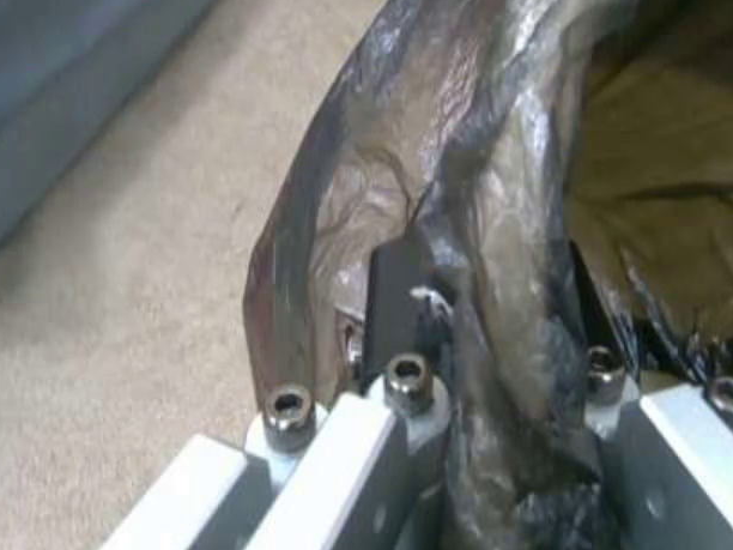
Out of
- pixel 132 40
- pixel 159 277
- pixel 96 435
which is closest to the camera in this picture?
pixel 96 435

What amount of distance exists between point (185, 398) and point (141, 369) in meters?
0.044

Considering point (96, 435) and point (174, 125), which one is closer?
point (96, 435)

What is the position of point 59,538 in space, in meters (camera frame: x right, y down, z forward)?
(-0.211, 0.136, 0.417)

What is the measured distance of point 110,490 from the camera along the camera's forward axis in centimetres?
43.4

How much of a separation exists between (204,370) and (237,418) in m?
0.046

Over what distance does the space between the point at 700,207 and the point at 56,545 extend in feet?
1.387

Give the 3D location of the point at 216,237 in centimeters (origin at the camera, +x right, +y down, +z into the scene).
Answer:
(-13.9, -2.6, 55.4)

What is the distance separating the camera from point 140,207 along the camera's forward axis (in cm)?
57.6

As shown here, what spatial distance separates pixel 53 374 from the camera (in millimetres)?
484

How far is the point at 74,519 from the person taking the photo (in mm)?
423

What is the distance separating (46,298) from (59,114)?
0.464 ft

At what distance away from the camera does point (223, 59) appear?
697 mm

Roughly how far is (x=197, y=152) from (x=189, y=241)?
0.096m

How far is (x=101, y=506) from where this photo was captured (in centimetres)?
42.8

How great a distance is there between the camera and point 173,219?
0.568m

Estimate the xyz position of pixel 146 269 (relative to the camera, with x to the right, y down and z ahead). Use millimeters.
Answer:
(-197, -4, 538)

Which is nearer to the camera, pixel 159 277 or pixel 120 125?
pixel 159 277

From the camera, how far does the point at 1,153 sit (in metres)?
0.522

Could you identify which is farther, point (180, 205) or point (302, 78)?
point (302, 78)

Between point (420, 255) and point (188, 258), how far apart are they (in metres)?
0.458

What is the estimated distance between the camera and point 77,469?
442 mm

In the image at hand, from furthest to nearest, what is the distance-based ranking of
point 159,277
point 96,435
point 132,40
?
point 132,40, point 159,277, point 96,435
